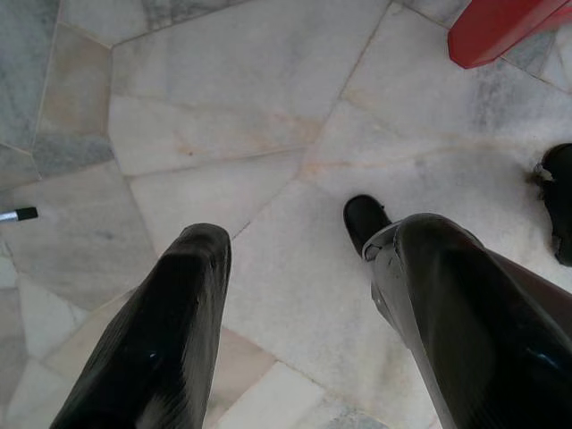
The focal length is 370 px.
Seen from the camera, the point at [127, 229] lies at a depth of 67.6cm.
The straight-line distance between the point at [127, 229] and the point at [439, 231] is 68.0cm.
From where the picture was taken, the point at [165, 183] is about 65.5cm away.
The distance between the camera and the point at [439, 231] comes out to 8.6cm.
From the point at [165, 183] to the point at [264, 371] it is 39.1cm.
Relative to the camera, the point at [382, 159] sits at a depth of 61.4cm.
